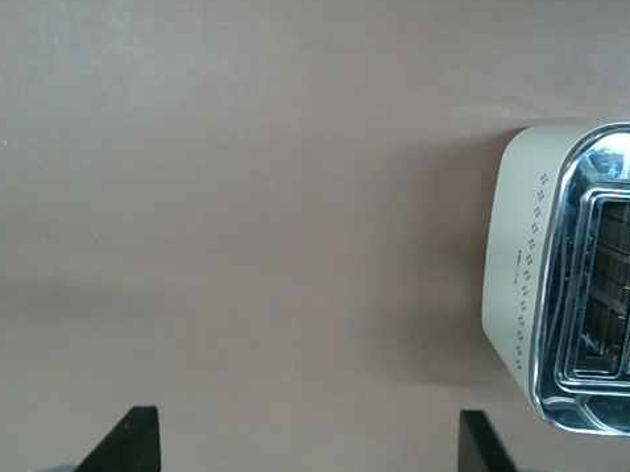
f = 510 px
how far away is pixel [544, 208] from the camera in this shot Approximately 0.38 m.
Need depth of pixel [185, 365] from the camera. I'd say 0.60 m.
If you measured straight from pixel [212, 303] to pixel [108, 231] with a ruler, what would you get? Approximately 0.14 m.
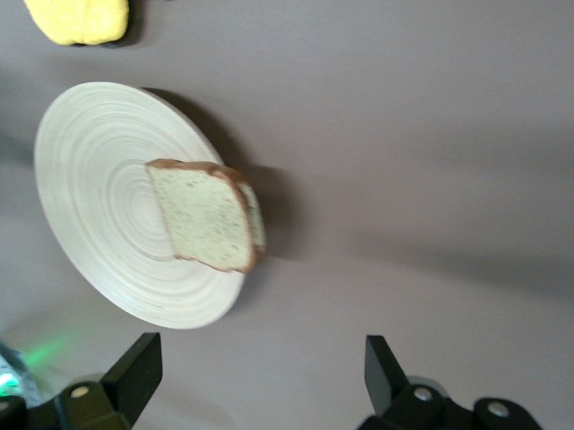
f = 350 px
how far away is pixel [230, 187] from the camera in this shot Approximately 0.30 m.
Need depth of pixel [407, 335] from the camera. I'd say 0.36 m.
If you measured straight from pixel [230, 187] to pixel [136, 109] with a ruler, what would you get? Approximately 0.14 m.
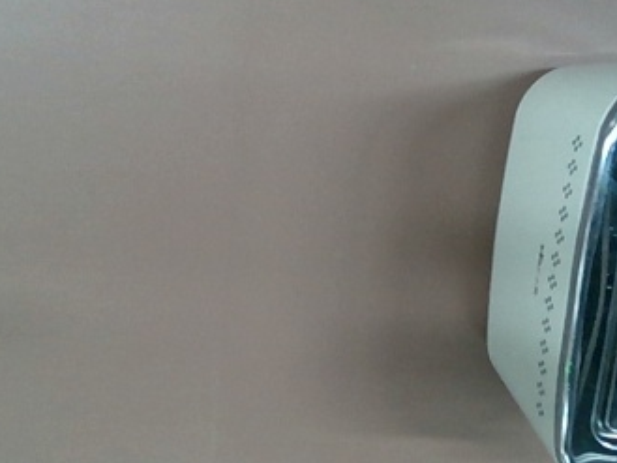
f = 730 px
how far away is pixel [533, 321] from the camera in this shot Approximately 0.44 m.
Need depth of pixel [291, 336] from the camera. I'd say 0.57 m.
If you measured straight from pixel [122, 315] to pixel [278, 357] with a ruler, what would you get? Approximately 0.13 m.
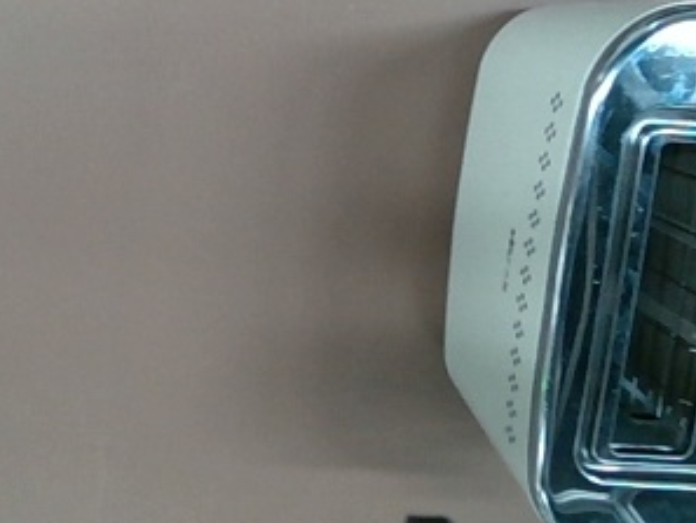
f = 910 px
how far away is pixel [418, 327] from the camera in this shot Approximately 0.59 m.
Need depth of pixel [333, 146] from the camera. I'd say 0.55 m.
If you measured straight from pixel [448, 390] to pixel [455, 496] with a ruler, what would you get? Approximately 0.07 m.
